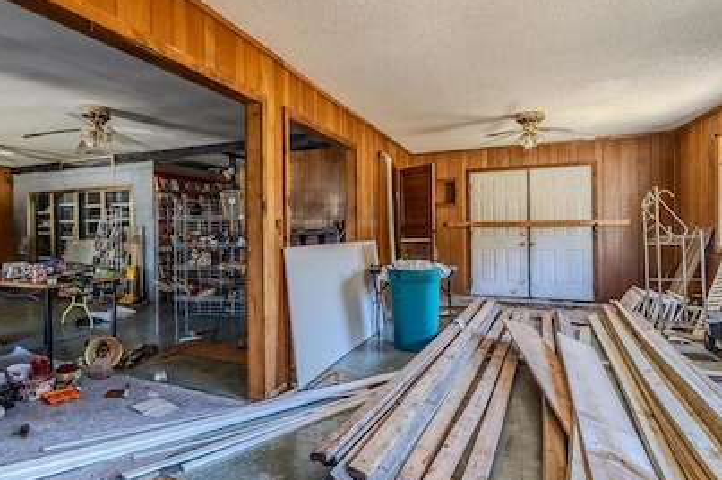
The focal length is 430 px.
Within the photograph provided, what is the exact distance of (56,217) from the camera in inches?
298

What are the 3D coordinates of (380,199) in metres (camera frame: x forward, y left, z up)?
(6.19, -0.19, 0.58)

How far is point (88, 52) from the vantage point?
9.19 ft

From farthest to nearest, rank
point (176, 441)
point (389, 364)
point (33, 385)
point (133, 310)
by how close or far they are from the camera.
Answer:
point (133, 310) → point (389, 364) → point (33, 385) → point (176, 441)

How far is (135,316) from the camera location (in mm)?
5697

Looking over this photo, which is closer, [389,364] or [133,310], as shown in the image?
[389,364]

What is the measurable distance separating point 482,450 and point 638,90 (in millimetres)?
4149

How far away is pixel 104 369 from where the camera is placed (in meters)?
3.24

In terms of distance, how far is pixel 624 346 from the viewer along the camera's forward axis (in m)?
4.04

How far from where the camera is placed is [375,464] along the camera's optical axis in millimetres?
2004

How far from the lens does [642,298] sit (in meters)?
6.33

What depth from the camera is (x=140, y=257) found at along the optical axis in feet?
22.6

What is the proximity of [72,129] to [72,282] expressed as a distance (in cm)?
259

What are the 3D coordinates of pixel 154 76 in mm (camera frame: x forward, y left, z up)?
(3344, 1782, 1408)

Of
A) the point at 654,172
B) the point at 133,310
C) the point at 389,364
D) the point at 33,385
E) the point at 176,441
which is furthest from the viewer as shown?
the point at 654,172

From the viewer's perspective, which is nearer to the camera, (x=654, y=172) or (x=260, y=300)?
(x=260, y=300)

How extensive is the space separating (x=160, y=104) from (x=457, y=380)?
12.7 ft

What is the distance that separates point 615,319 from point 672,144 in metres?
3.54

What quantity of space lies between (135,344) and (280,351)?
206cm

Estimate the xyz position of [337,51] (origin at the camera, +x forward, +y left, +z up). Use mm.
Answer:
(3205, 215, 1427)

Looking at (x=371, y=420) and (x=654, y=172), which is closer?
(x=371, y=420)

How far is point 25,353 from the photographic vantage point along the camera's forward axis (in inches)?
146

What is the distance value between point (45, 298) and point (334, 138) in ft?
10.0
